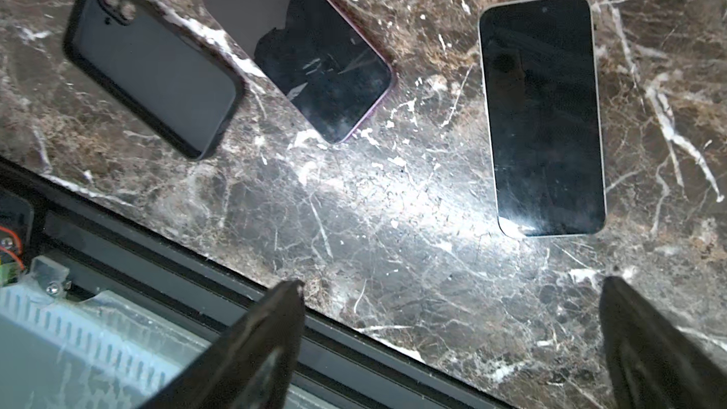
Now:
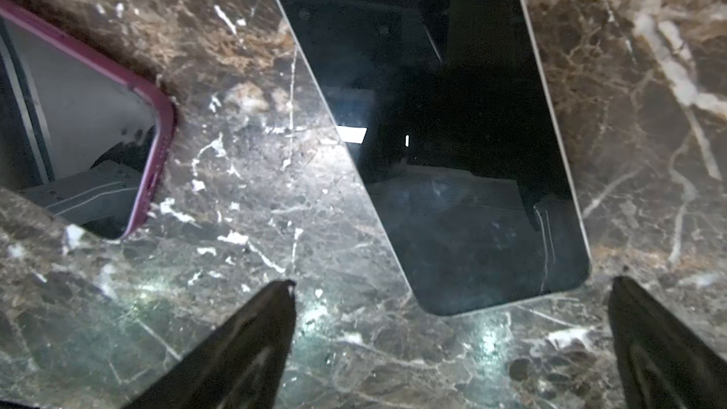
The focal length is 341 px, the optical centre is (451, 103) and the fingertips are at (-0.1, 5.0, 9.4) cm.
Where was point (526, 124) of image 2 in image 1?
[585, 127]
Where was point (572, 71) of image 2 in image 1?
[611, 108]
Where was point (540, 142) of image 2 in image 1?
[590, 139]
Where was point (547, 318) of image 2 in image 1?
[572, 257]
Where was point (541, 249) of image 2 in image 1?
[579, 203]
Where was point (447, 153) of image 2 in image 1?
[540, 133]
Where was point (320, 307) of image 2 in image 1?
[432, 219]
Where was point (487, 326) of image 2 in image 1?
[533, 255]
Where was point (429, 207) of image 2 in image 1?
[523, 161]
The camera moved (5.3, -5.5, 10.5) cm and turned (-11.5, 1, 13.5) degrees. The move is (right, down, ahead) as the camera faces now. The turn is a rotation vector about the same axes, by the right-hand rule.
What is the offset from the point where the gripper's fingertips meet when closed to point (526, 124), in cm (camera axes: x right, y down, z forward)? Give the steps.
Match in image 1: (585, 127)
Lens distortion: small
Without the rotation = (585, 127) rotated by (11.5, -1, -13.5) degrees = (574, 27)
Parallax in y = 27 - 124 = -97 px
Pixels from centre = 27 - 103 = -76 px
Depth = (focal length * move down - pixels from centre * move ahead) / parallax = (341 * (-5.5) - (-76) * 10.5) / (-97) = (-1875.5 - (-798)) / (-97) = -1077.5 / (-97) = 11.1 cm
Right of the camera = (x - centre x) * depth / focal length = (526 - 451) * 11.1 / 341 = 2.4 cm
Down from the camera = (y - centre y) * depth / focal length = (124 - 103) * 11.1 / 341 = 0.7 cm
Offset = (right, down, depth) - fingertips = (2.4, 0.7, 11.1) - (-0.1, 5.0, 9.4) = (2.5, -4.3, 1.7) cm
Between the fingers? no
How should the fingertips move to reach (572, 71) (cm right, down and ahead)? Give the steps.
Match in image 1: (611, 108)
Lens distortion: small
Without the rotation = (611, 108) rotated by (11.5, -1, -13.5) degrees = (597, 2)
Parallax in y = 2 - 71 = -69 px
Pixels from centre = 2 - 103 = -101 px
Depth = (focal length * move down - pixels from centre * move ahead) / parallax = (341 * (-5.5) - (-101) * 10.5) / (-69) = (-1875.5 - (-1060.5)) / (-69) = -815 / (-69) = 11.8 cm
Right of the camera = (x - centre x) * depth / focal length = (572 - 451) * 11.8 / 341 = 4.2 cm
Down from the camera = (y - centre y) * depth / focal length = (71 - 103) * 11.8 / 341 = -1.1 cm
Offset = (right, down, depth) - fingertips = (4.2, -1.1, 11.8) - (-0.1, 5.0, 9.4) = (4.3, -6.1, 2.4) cm
Between the fingers? no
